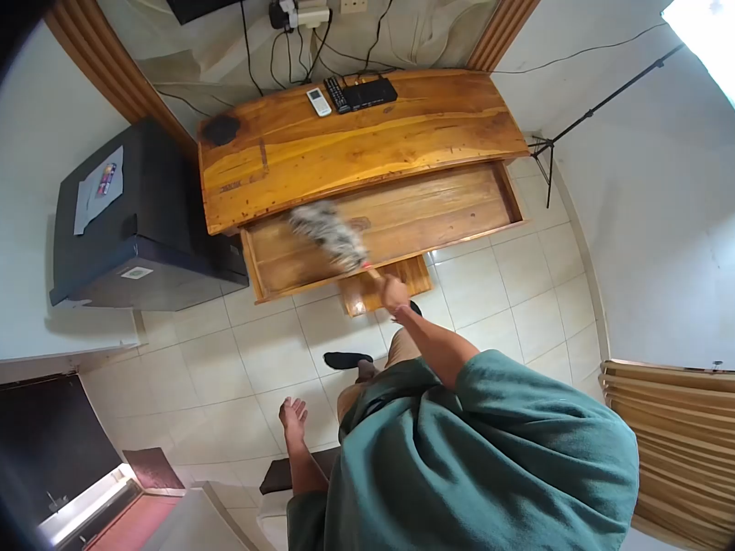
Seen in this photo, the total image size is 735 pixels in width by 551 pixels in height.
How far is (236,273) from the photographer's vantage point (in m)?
1.339

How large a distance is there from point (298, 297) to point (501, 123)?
1.296 metres

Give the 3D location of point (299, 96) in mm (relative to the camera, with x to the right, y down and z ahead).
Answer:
(-254, -630, 833)

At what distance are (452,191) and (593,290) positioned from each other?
160.9cm

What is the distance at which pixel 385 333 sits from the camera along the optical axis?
4.948 feet

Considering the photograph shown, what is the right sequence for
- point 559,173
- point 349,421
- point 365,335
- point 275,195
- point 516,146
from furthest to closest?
point 559,173 → point 365,335 → point 516,146 → point 275,195 → point 349,421

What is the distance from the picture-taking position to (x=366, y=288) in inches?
43.92

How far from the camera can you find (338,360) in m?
1.480

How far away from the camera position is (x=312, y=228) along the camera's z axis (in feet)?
2.775

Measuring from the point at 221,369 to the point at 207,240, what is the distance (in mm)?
762

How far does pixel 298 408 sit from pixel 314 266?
0.445 m

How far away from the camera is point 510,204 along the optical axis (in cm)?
96.9

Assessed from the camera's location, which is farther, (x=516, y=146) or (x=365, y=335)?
(x=365, y=335)

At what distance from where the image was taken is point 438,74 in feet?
2.899

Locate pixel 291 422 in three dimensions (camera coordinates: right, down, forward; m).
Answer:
(-0.207, 0.385, 0.656)

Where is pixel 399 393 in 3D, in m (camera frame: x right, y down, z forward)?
(0.057, 0.220, 0.492)

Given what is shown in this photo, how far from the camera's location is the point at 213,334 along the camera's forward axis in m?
1.421

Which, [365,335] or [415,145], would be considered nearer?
[415,145]

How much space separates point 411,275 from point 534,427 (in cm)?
99.7

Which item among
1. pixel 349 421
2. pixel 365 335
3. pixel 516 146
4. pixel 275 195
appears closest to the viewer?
pixel 349 421

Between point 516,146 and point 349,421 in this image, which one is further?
point 516,146

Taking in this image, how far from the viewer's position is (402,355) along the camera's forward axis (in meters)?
0.713

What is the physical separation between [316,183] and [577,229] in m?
1.940
